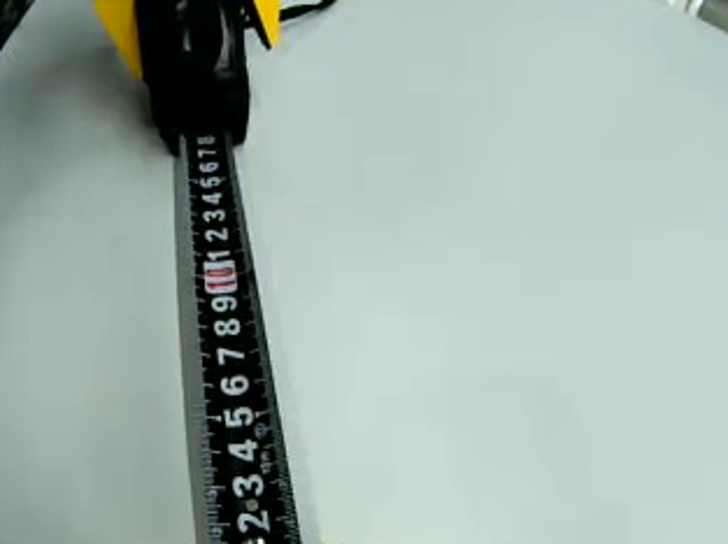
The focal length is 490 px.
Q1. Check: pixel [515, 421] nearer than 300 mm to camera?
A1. yes

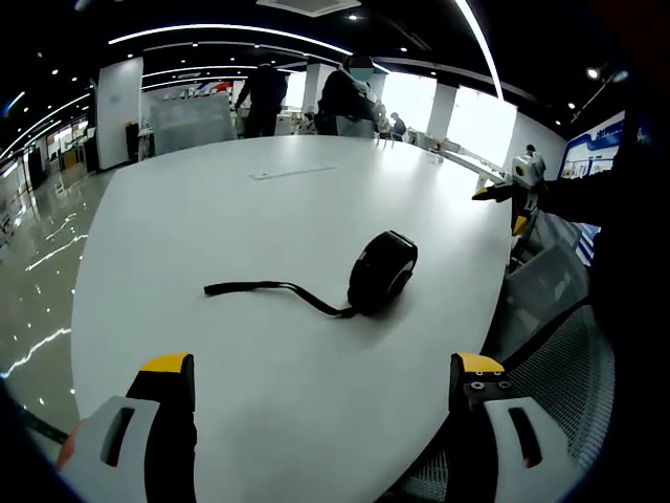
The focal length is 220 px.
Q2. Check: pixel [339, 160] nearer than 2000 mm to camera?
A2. yes

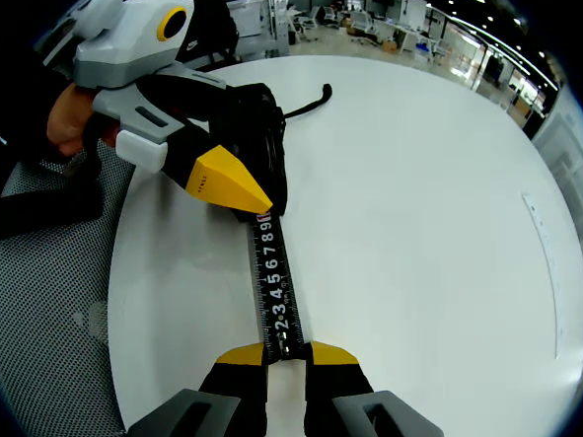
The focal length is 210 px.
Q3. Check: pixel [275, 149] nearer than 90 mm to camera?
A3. no

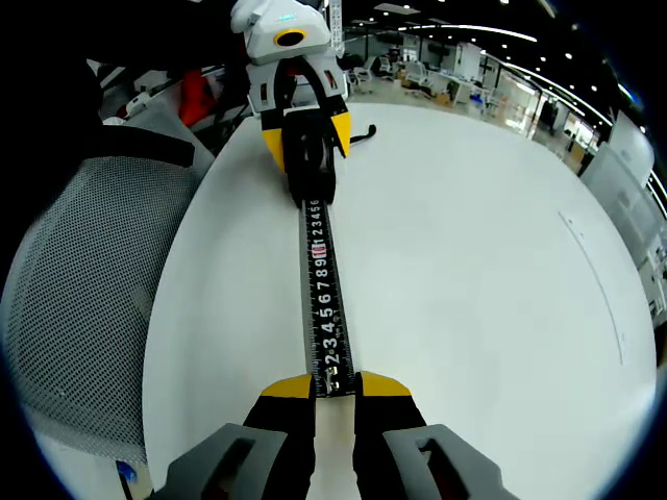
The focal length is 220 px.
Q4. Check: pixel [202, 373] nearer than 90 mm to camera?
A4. no

